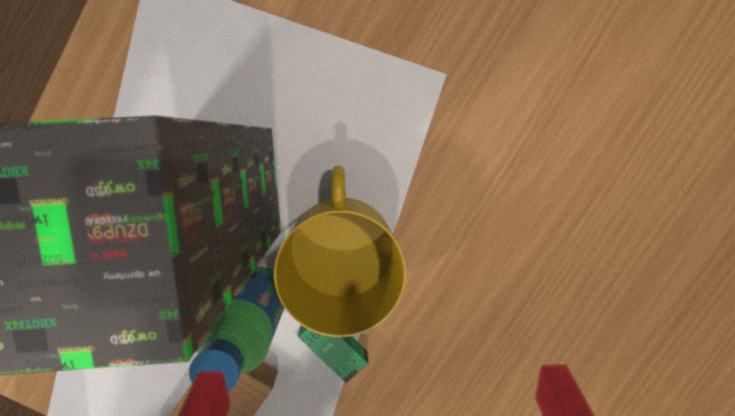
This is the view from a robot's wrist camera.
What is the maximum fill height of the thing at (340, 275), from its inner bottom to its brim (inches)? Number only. 2.9
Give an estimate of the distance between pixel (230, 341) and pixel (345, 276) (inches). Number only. 5.3
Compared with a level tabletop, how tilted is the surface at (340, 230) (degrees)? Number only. 0
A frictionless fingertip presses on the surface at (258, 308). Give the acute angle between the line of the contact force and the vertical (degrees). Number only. 90
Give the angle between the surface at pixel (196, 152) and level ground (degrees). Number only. 90
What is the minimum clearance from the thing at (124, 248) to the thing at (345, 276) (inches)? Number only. 0.3
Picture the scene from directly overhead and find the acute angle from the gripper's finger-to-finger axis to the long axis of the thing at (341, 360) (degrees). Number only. 49
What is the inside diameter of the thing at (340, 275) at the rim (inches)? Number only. 3.7
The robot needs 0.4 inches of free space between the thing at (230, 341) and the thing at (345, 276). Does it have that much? Yes.
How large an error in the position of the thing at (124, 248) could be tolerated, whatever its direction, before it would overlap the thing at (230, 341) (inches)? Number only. 1.2
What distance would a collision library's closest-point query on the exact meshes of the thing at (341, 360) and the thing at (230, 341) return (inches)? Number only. 0.9
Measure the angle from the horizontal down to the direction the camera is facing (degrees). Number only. 80
